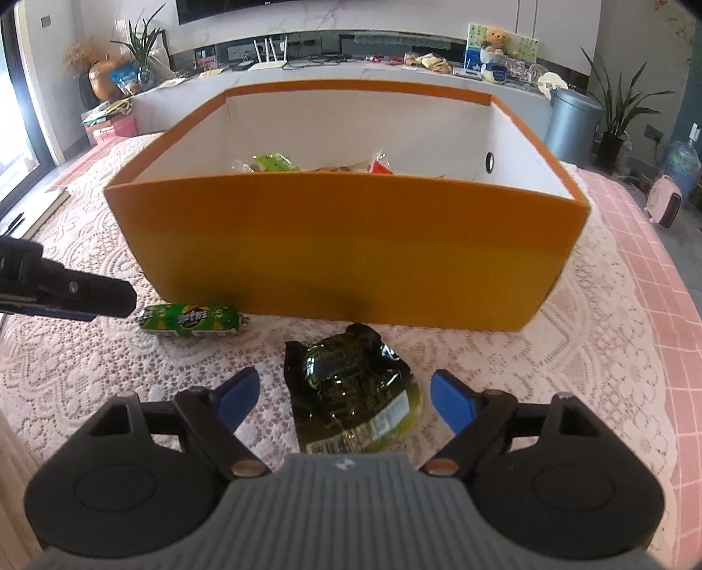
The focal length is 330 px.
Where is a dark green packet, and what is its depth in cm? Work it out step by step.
Pixel: (355, 394)
Endpoints: (291, 403), (414, 377)
Apparent span = √((414 - 291)² + (403 - 377)²) = 126 px
Physical span ≈ 6.5 cm
Distance from the camera = focal length × physical span / apparent span = 330 × 6.5 / 126 = 17.0 cm
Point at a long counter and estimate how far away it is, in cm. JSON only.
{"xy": [351, 70], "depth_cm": 129.8}
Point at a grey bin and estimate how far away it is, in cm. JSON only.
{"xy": [570, 127], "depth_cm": 105.6}
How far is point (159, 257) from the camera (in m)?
0.196
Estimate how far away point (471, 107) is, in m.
0.276
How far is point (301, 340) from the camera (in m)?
0.220
